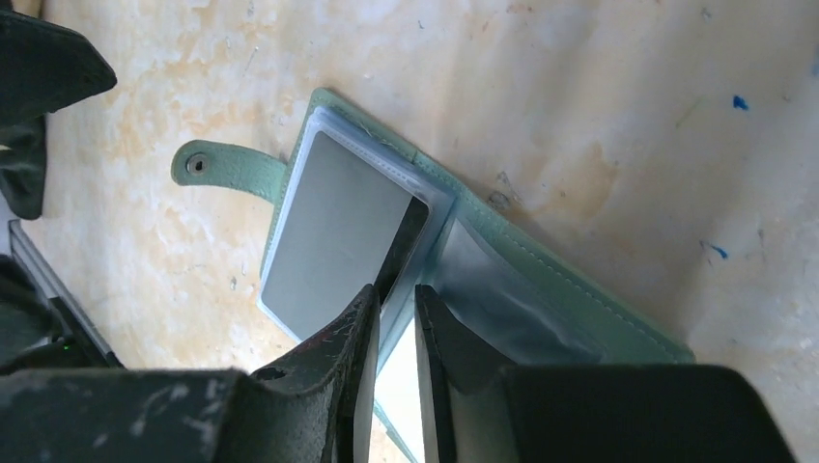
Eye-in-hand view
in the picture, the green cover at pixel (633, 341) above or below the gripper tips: Below.
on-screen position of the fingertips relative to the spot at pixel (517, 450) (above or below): Above.
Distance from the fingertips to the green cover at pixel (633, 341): 75mm.
